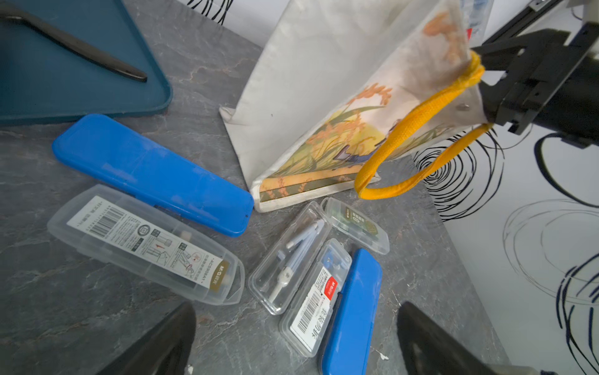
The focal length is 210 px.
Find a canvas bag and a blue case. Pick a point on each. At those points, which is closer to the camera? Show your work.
Canvas bag: pixel (329, 128), depth ≈ 20.1 cm
Blue case: pixel (100, 147), depth ≈ 17.2 cm
Compare the depths: 17.2 < 20.1
Closer to the camera: blue case
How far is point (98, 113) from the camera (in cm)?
18.9
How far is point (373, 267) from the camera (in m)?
0.301
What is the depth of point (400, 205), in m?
0.475
